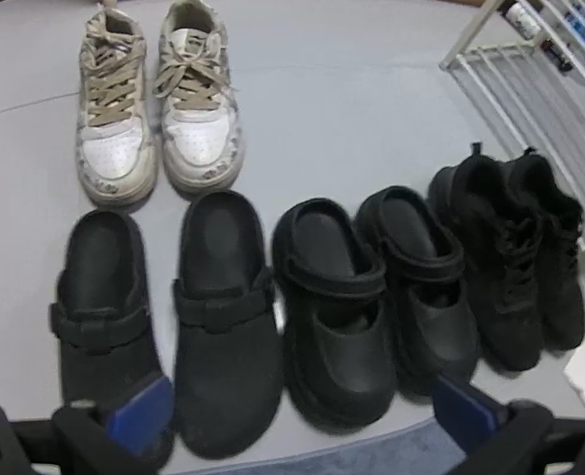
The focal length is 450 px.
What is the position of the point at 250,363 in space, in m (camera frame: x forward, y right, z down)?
(0.425, -0.042, 0.124)

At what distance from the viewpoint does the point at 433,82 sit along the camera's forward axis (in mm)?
720

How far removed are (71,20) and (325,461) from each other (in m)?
0.801

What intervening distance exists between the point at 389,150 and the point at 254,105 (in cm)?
21.0

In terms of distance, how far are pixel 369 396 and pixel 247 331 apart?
0.139m

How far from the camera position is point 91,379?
385 mm

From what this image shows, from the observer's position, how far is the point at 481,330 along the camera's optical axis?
1.693 ft

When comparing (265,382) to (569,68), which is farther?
(569,68)

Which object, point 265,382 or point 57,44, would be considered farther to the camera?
point 57,44

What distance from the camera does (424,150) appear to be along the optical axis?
0.654m

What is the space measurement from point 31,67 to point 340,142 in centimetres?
52.0

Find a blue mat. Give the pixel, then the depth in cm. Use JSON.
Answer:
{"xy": [341, 462], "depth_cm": 46.0}

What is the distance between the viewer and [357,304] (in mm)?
439

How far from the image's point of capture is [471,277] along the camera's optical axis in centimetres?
53.1

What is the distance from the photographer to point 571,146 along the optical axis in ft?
2.422

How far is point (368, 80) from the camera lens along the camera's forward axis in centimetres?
69.1

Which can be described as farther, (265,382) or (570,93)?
(570,93)

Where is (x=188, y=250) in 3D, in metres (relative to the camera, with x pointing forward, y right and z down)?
(0.487, -0.117, 0.014)
